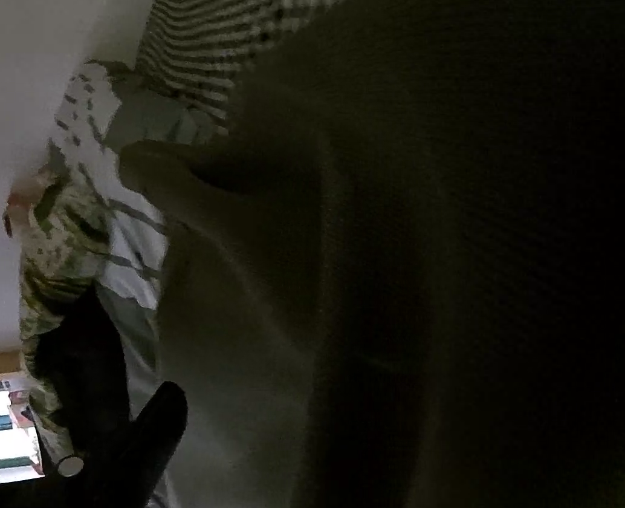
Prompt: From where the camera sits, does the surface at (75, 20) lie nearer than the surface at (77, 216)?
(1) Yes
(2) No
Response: 2

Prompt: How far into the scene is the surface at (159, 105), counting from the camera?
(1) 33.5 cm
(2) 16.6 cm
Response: 1

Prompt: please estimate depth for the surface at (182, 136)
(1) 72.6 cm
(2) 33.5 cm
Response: 2

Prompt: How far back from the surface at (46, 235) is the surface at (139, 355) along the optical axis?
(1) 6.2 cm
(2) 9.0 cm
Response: 2

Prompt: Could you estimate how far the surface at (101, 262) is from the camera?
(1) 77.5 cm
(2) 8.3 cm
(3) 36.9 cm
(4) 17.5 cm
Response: 3

